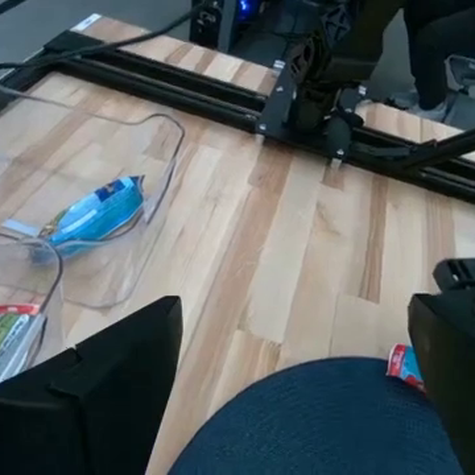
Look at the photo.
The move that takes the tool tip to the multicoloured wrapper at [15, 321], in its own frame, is 20.0 centimeters left, 11.4 centimeters down and 18.9 centimeters forward.
